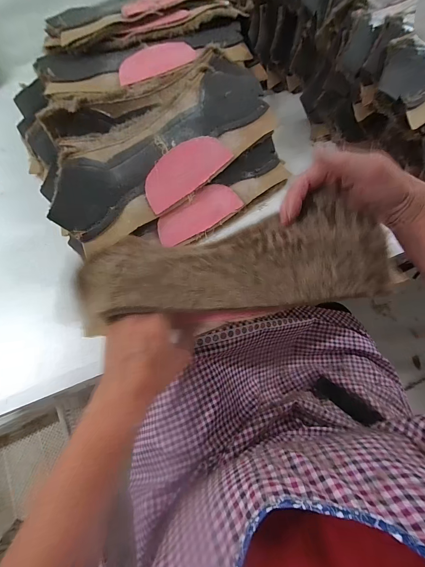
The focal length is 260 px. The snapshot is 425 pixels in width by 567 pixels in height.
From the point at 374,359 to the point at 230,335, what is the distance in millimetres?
310

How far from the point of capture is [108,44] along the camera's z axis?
1.404ft

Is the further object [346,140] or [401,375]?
[401,375]

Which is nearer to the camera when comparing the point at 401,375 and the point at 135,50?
the point at 135,50

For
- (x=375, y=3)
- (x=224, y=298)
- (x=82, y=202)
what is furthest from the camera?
(x=375, y=3)

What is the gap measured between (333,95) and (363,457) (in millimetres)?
494

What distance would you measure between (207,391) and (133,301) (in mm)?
223

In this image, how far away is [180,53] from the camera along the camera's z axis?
43.7 cm

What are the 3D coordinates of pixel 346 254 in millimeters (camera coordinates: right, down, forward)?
(132, -29, 251)

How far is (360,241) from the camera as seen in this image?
25.4 cm

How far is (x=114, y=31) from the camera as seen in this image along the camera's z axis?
1.387 feet

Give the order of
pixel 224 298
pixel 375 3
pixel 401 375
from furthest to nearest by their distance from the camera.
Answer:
pixel 401 375
pixel 375 3
pixel 224 298

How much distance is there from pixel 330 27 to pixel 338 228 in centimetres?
38.5

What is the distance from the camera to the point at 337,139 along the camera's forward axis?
1.426 feet

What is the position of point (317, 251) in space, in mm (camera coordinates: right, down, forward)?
(105, -32, 257)

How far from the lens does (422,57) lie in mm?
356

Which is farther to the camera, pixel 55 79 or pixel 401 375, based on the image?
pixel 401 375

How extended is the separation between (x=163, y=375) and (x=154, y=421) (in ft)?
0.565

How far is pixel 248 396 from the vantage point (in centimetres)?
46.7

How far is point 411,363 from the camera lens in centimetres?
98.5

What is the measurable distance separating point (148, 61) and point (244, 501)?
61.7 cm

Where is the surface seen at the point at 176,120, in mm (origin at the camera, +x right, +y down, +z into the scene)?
(-50, -227, 358)

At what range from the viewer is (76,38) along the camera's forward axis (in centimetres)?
41.2
